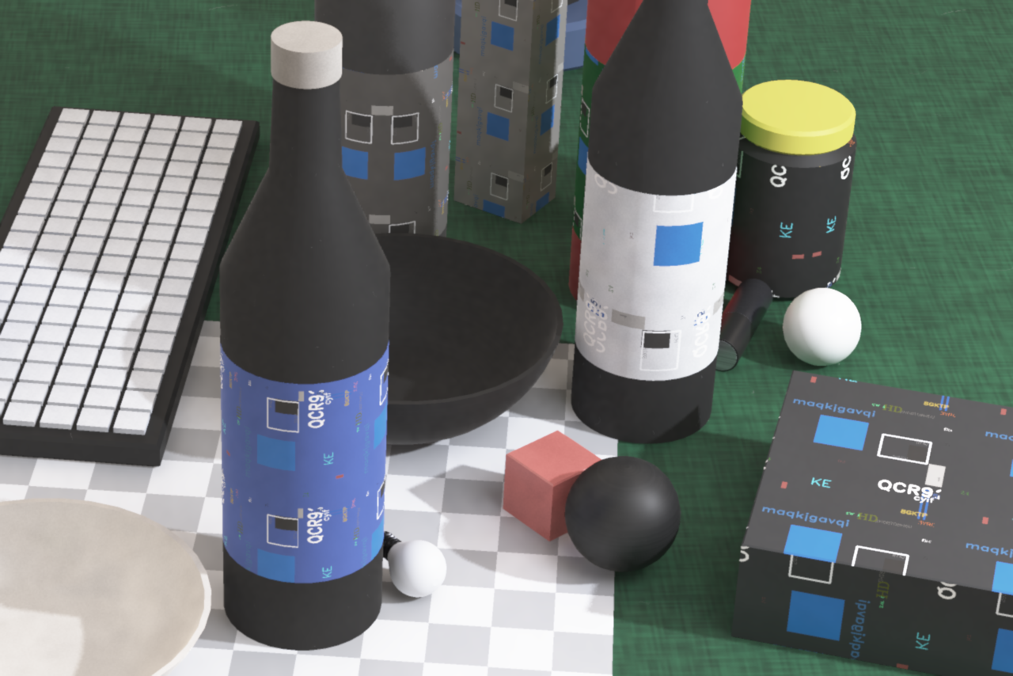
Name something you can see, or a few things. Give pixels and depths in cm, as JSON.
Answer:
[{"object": "keyboard", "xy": [111, 277], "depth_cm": 153.6}, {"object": "ball", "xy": [821, 327], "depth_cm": 149.9}]

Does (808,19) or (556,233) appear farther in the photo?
(808,19)

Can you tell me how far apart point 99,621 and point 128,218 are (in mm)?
357

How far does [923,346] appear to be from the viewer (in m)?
1.548

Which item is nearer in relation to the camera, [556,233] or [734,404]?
[734,404]

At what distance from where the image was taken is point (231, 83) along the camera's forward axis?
1.779m

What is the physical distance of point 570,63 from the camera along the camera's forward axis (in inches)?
71.21

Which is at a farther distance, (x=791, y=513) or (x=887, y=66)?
(x=887, y=66)

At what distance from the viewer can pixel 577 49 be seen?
180.5 centimetres

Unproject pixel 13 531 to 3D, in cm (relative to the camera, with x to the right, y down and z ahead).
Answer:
(-23.5, 9.2, 131.7)

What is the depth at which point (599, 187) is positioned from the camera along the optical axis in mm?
1389

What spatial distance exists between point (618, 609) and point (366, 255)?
0.786 ft

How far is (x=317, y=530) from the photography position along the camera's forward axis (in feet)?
4.128

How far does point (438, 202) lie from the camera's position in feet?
5.033

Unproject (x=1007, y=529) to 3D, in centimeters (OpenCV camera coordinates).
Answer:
(23.8, 9.1, 130.9)

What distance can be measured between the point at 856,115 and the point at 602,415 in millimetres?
416

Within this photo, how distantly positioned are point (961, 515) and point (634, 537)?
0.514 ft

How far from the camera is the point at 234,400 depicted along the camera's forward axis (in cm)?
123.6
